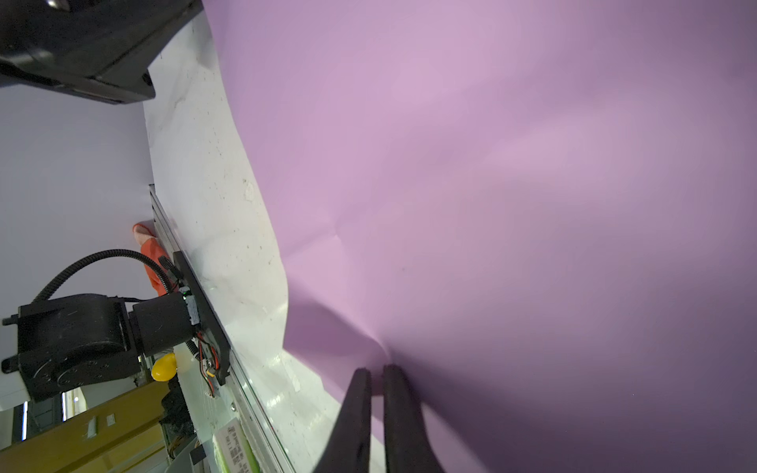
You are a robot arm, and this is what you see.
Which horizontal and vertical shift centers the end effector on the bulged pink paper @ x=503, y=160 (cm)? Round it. right: 2, up: 8
